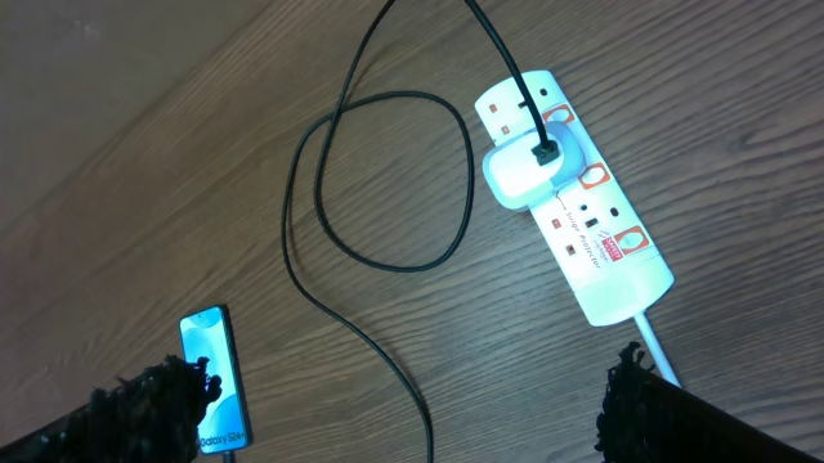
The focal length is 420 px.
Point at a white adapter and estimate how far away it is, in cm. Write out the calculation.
Pixel: (608, 256)
Edges: (554, 253), (631, 207)
Size in the image = sqrt((631 - 554)**2 + (253 - 207)**2) = 90 px
Actual size ~ 6.4 cm
Distance = focal length * actual size / size in the image = 420 * 6.4 / 90 = 29.9 cm
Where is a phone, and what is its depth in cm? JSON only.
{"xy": [224, 430], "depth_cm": 46.0}
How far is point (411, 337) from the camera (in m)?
0.388
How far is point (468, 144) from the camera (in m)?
0.378
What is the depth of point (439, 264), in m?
0.382
